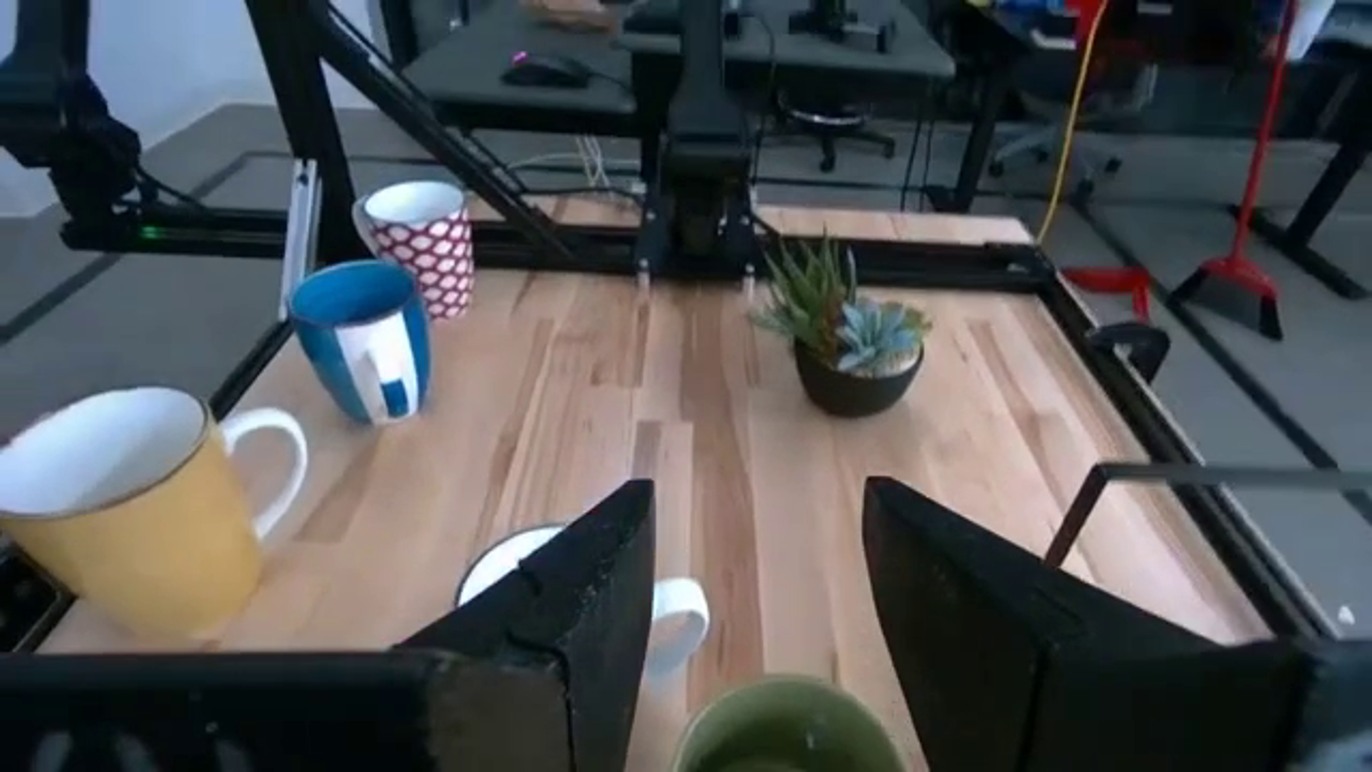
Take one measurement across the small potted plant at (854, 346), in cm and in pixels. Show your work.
Real size ≈ 14.1 cm
Edges: (769, 273), (906, 391)
Apparent size = sqrt((906 - 769)^2 + (391 - 273)^2) = 181 px
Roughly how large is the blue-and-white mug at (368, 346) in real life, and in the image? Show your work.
Real size ≈ 11.9 cm
Edges: (341, 265), (393, 420)
Apparent size = sqrt((393 - 341)^2 + (420 - 265)^2) = 163 px
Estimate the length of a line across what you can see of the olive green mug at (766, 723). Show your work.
Real size ≈ 7.8 cm
Edges: (691, 723), (880, 723)
Apparent size = 880 - 691 = 189 px
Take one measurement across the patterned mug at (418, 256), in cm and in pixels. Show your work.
Real size ≈ 12.1 cm
Edges: (404, 182), (431, 319)
Apparent size = sqrt((431 - 404)^2 + (319 - 182)^2) = 140 px
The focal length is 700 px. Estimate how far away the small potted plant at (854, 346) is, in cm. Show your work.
Depth = focal length * real size / apparent size = 700 * 14.1 / 181 = 54.5 cm
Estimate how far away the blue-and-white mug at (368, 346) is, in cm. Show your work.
Depth = focal length * real size / apparent size = 700 * 11.9 / 163 = 51.1 cm
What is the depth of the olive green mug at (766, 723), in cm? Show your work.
Depth = focal length * real size / apparent size = 700 * 7.8 / 189 = 28.9 cm
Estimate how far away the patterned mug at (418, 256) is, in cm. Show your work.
Depth = focal length * real size / apparent size = 700 * 12.1 / 140 = 60.5 cm
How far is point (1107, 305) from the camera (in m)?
2.41
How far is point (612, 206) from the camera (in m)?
0.82
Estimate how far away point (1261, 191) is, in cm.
323.1
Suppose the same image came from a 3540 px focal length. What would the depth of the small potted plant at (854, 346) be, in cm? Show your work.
Depth = focal length * real size / apparent size = 3540 * 14.1 / 181 = 275.8 cm
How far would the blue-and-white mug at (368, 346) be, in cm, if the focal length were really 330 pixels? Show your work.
Depth = focal length * real size / apparent size = 330 * 11.9 / 163 = 24.1 cm
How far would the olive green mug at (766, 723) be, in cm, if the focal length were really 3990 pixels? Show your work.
Depth = focal length * real size / apparent size = 3990 * 7.8 / 189 = 164.7 cm
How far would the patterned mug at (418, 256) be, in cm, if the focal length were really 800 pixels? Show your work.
Depth = focal length * real size / apparent size = 800 * 12.1 / 140 = 69.1 cm
